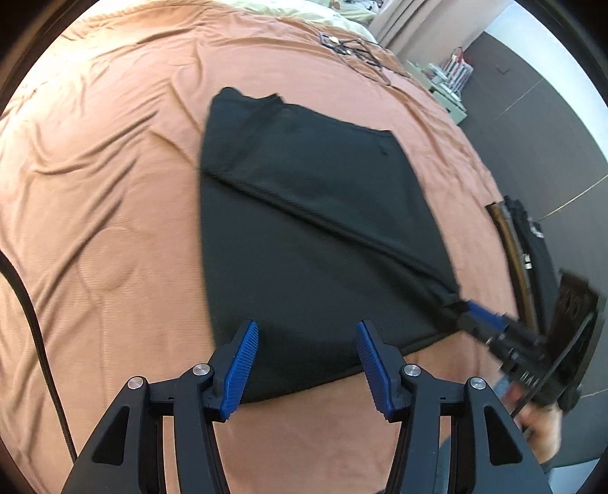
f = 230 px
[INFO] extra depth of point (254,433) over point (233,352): 0.038 meters
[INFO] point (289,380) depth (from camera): 0.143 meters
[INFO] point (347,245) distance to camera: 0.193 meters
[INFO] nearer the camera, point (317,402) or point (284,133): point (317,402)
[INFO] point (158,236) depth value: 0.148 meters
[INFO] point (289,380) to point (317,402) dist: 0.030 meters
